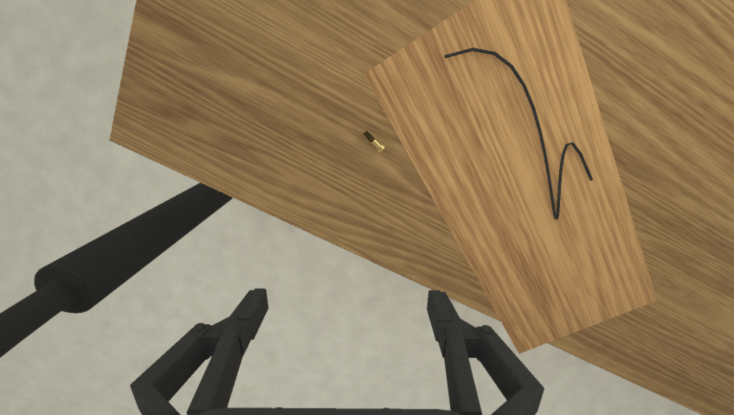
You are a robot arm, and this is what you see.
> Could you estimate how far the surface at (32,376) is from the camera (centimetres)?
158.7 centimetres
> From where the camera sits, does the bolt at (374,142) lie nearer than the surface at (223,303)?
yes
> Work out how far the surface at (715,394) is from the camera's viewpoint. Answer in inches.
21.3 inches
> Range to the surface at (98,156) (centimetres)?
113.1 centimetres
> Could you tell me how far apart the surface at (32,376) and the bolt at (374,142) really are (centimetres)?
239.6 centimetres
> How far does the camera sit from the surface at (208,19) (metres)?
0.333 metres
